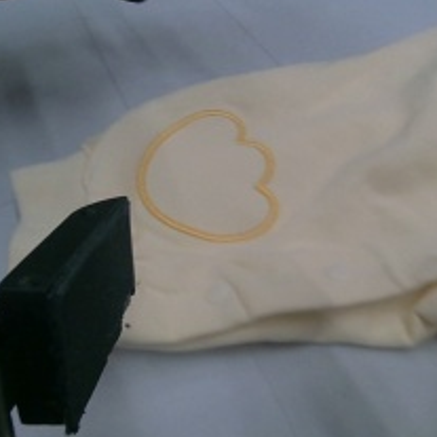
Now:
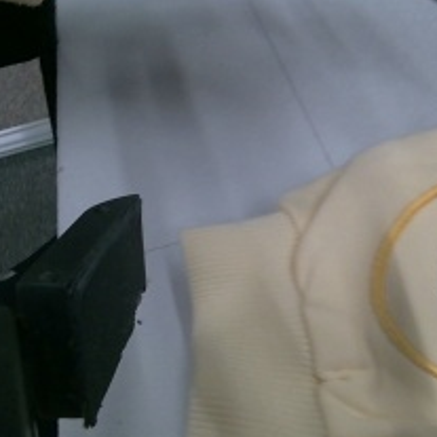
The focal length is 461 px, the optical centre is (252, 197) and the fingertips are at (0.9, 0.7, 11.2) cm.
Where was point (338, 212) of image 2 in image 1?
[112, 144]
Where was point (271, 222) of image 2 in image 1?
[73, 158]
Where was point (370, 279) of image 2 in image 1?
[133, 181]
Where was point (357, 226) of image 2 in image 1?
[125, 151]
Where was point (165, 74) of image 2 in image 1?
[18, 90]
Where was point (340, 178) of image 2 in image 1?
[114, 125]
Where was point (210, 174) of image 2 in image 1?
[50, 150]
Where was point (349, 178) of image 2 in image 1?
[120, 124]
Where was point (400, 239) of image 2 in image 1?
[154, 155]
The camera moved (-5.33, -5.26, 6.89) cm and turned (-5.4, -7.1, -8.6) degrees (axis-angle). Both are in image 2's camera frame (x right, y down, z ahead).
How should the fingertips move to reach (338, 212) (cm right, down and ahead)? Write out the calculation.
Same point in image 1: (112, 144)
Lens distortion: small
With the camera's turn undone = (112, 144) rotated by (5.4, 7.1, 8.6) degrees = (183, 86)
Shift in x = 183 - 338 = -155 px
Pixels from centre = 183 - 252 = -69 px
Depth = (focal length * move right - pixels from centre * move ahead) / shift = (461 * (-5.33) - (-69) * 6.89) / (-155) = (-2457.13 - (-475.41)) / (-155) = -1981.72 / (-155) = 12.8 cm
Right of the camera = (x - centre x) * depth / focal length = (338 - 252) * 12.8 / 461 = 2.4 cm
Down from the camera = (y - centre y) * depth / focal length = (212 - 197) * 12.8 / 461 = 0.4 cm
Offset = (right, down, depth) - fingertips = (2.4, 0.4, 12.8) - (0.9, 0.7, 11.2) = (1.5, -0.3, 1.6) cm
Between the fingers? no
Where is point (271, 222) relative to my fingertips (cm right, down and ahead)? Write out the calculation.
Same point in image 1: (73, 158)
Lens distortion: small
With the camera's turn undone = (73, 158) rotated by (5.4, 7.1, 8.6) degrees = (144, 95)
Shift in x = 144 - 271 = -127 px
Pixels from centre = 144 - 252 = -108 px
Depth = (focal length * move right - pixels from centre * move ahead) / shift = (461 * (-5.33) - (-108) * 6.89) / (-127) = (-2457.13 - (-744.12)) / (-127) = -1713.01 / (-127) = 13.5 cm
Right of the camera = (x - centre x) * depth / focal length = (271 - 252) * 13.5 / 461 = 0.6 cm
Down from the camera = (y - centre y) * depth / focal length = (222 - 197) * 13.5 / 461 = 0.7 cm
Offset = (right, down, depth) - fingertips = (0.6, 0.7, 13.5) - (0.9, 0.7, 11.2) = (-0.3, 0.0, 2.3) cm
Between the fingers? no
